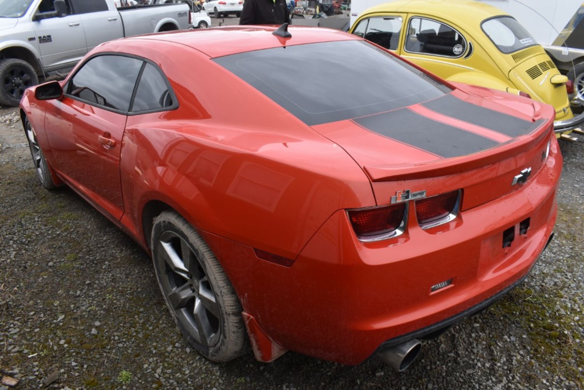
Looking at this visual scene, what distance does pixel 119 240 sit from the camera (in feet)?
11.4

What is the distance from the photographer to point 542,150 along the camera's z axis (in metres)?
2.11

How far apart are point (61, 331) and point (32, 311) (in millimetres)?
305

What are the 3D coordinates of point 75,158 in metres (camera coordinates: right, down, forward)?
(-1.52, -0.25, 3.27)

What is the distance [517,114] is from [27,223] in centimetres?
361

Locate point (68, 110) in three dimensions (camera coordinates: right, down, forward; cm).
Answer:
(-156, -59, 325)

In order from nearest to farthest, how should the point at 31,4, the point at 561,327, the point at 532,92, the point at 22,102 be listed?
the point at 561,327 → the point at 22,102 → the point at 532,92 → the point at 31,4

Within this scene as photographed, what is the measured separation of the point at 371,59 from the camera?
8.89ft

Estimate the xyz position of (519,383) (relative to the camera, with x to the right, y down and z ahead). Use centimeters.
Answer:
(107, 89, 219)

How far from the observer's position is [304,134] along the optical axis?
1910 mm

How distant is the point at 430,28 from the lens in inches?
221

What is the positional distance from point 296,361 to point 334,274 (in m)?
0.94

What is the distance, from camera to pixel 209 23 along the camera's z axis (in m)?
16.5

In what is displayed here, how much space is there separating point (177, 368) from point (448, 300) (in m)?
1.37

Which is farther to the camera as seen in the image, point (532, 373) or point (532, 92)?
point (532, 92)

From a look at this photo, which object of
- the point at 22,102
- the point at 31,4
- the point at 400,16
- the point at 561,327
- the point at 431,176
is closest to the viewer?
the point at 431,176

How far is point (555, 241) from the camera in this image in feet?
11.4

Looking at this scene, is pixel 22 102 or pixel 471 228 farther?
pixel 22 102

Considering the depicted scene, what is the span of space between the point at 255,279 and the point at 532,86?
4.45m

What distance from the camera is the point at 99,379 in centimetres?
225

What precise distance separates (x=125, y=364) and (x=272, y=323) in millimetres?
958

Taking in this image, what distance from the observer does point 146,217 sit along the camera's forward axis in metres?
2.55
